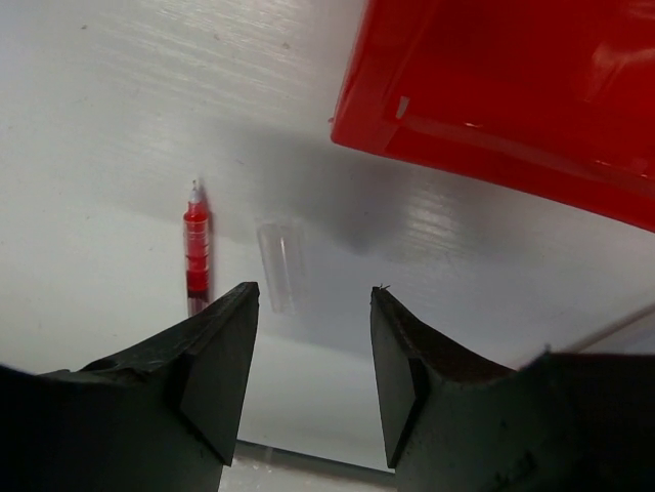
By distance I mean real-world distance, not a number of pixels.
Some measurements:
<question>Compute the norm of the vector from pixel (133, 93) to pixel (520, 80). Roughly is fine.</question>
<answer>approx 5 inches</answer>
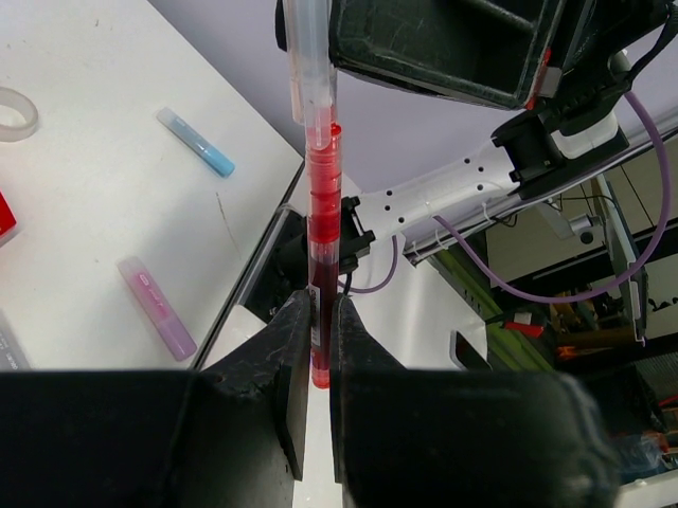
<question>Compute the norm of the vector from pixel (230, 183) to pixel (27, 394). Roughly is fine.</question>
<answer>approx 23 inches</answer>
